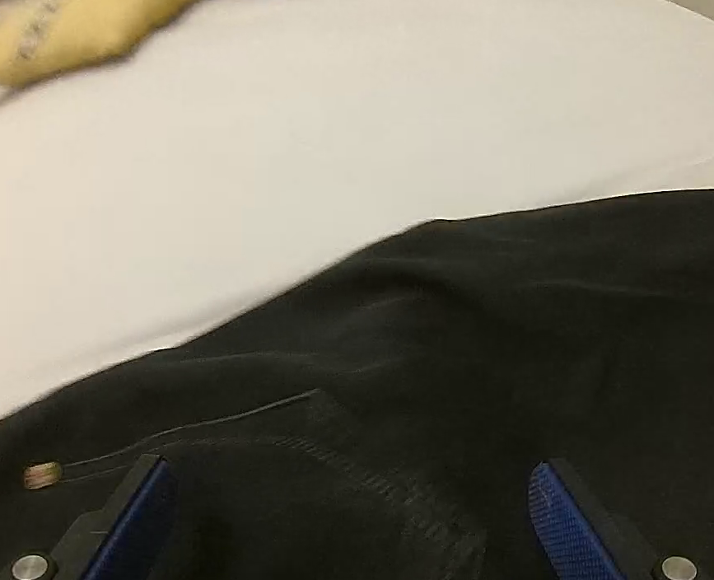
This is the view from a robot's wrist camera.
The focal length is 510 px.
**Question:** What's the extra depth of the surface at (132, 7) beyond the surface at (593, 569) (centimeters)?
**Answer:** ~61.5 cm

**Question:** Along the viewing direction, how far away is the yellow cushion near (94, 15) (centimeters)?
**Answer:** ~67.2 cm

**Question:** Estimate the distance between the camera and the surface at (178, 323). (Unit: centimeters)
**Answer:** ~30.3 cm

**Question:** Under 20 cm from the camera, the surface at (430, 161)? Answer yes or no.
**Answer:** no

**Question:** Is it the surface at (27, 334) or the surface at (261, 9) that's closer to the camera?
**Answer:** the surface at (27, 334)

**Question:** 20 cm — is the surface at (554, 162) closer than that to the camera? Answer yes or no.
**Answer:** no

